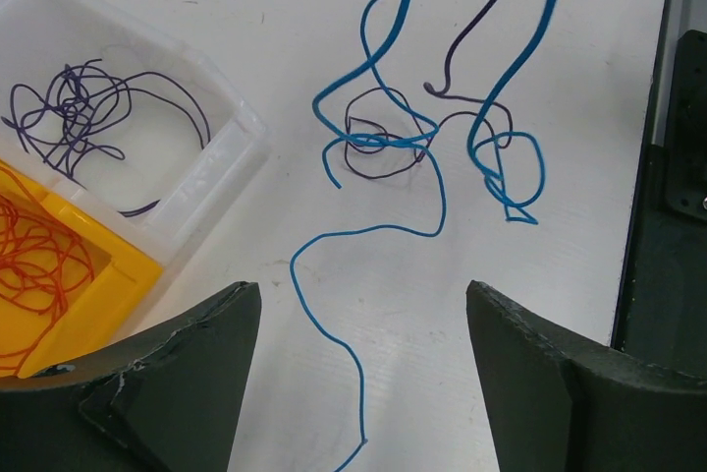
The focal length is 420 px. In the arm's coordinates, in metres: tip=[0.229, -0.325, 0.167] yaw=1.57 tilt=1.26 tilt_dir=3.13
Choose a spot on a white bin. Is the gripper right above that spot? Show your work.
White bin: at (12, 43)
Spot straight below the gripper: (349, 353)
Offset right in the image ≈ -0.229 m
Offset up in the image ≈ 0.188 m
Image right, in the arm's axes = (cos(yaw), sin(yaw)) = (cos(1.57), sin(1.57)) = (0.001, 1.000)
Image up, in the arm's axes = (-sin(yaw), cos(yaw)) = (-1.000, 0.001)
Move = offset right · image right + offset up · image up = -0.229 · (0.001, 1.000) + 0.188 · (-1.000, 0.001) = (-0.188, -0.229) m
New position = tip + move = (0.229, -0.325) + (-0.188, -0.229) = (0.041, -0.554) m
Distance to move = √((-0.188)² + (-0.229)²) = 0.296 m
Lined up (within 0.02 m)? 0.296 ≥ 0.02, so no
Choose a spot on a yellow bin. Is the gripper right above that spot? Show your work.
Yellow bin: at (3, 328)
Spot straight below the gripper: (349, 353)
Offset right in the image ≈ -0.228 m
Offset up in the image ≈ 0.012 m
Image right, in the arm's axes = (cos(yaw), sin(yaw)) = (cos(1.57), sin(1.57)) = (0.001, 1.000)
Image up, in the arm's axes = (-sin(yaw), cos(yaw)) = (-1.000, 0.001)
Move = offset right · image right + offset up · image up = -0.228 · (0.001, 1.000) + 0.012 · (-1.000, 0.001) = (-0.012, -0.228) m
New position = tip + move = (0.229, -0.325) + (-0.012, -0.228) = (0.217, -0.553) m
Distance to move = √((-0.012)² + (-0.228)²) = 0.228 m
Lined up (within 0.02 m)? 0.228 ≥ 0.02, so no
